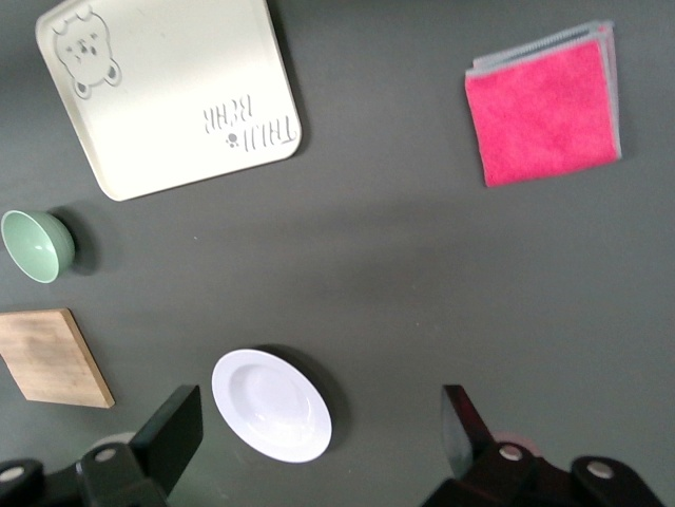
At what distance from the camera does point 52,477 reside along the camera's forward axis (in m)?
0.106

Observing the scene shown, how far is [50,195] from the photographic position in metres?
0.719

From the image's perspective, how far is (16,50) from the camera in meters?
0.621

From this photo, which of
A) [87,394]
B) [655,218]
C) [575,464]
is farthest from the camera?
[87,394]

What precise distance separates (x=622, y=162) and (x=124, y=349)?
0.862 meters

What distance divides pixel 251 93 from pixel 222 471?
74.1 centimetres

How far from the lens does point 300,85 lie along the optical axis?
473 mm

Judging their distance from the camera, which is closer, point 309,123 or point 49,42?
point 309,123

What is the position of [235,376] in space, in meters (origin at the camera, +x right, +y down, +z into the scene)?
(-0.174, 0.200, 0.672)

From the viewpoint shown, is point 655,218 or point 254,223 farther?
point 254,223

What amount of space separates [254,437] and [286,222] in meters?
0.403

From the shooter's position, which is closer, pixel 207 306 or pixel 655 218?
pixel 655 218

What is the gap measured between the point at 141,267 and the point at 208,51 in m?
0.381

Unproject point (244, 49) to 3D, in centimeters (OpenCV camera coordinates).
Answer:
(-11.5, -24.4, 48.1)

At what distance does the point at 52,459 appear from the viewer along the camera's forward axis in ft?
3.792

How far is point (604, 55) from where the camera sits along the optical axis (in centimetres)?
34.6

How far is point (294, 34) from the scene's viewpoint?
45.4 cm

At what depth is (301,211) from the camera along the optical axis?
534mm

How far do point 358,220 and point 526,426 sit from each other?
0.343 m

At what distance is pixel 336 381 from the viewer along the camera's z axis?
62.1 centimetres

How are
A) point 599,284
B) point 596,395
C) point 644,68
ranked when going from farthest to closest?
1. point 596,395
2. point 599,284
3. point 644,68

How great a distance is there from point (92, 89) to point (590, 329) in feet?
2.394

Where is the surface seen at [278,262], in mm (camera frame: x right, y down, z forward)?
(-88, 11, 579)
